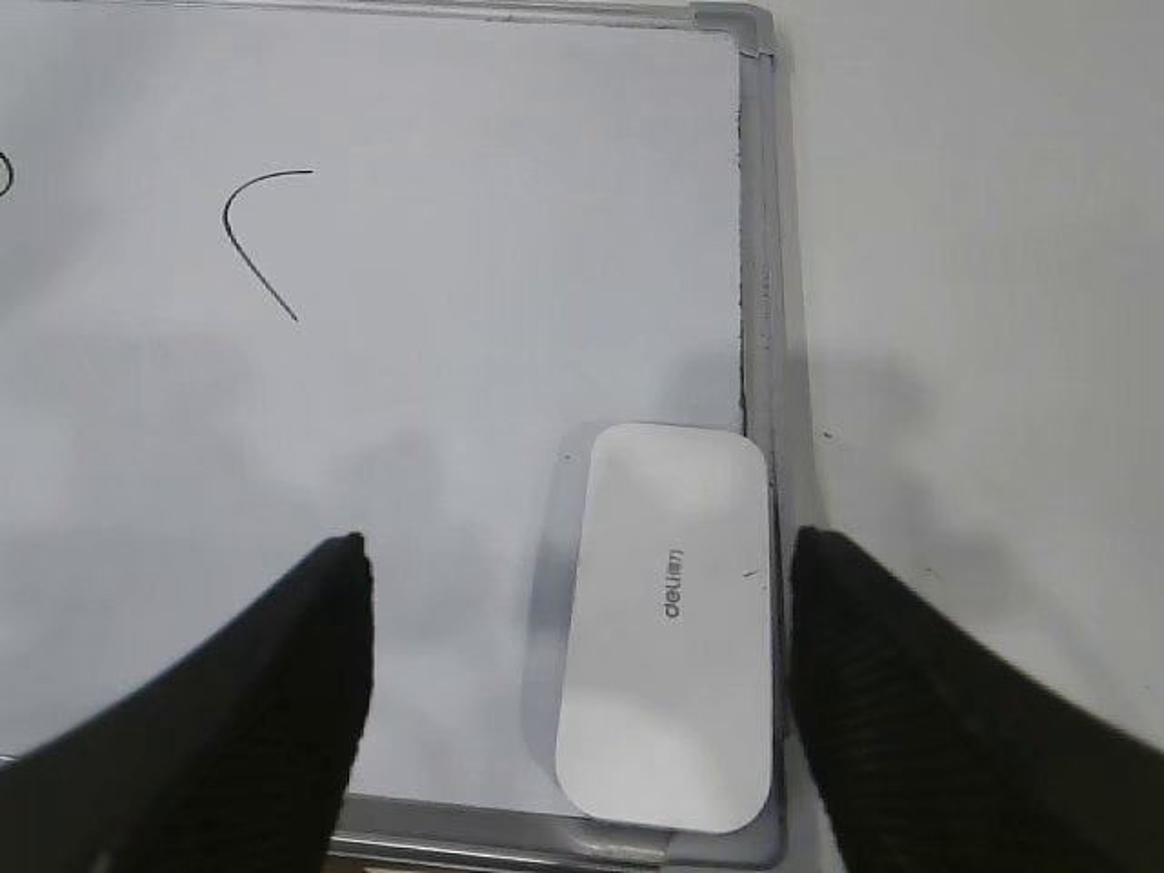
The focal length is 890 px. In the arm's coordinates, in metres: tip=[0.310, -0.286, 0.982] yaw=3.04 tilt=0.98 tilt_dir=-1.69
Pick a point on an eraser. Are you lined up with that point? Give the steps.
Eraser: at (666, 622)
Where the gripper would land if lowered vertically: (560, 780)
Gap right in the picture ≈ 0.032 m
Gap up in the picture ≈ 0.042 m
Picture right, in the arm's axes = (cos(yaw), sin(yaw)) = (cos(3.04), sin(3.04)) = (-0.995, 0.101)
Picture up, in the arm's axes = (-sin(yaw), cos(yaw)) = (-0.101, -0.995)
Move = gap right · picture right + gap up · picture up = 0.032 · (-0.995, 0.101) + 0.042 · (-0.101, -0.995) = (-0.036, -0.039) m
New position = tip + move = (0.310, -0.286) + (-0.036, -0.039) = (0.274, -0.325) m
Distance to move = √((-0.036)² + (-0.039)²) = 0.053 m
Lined up (within 0.02 m)? 0.053 ≥ 0.02, so no
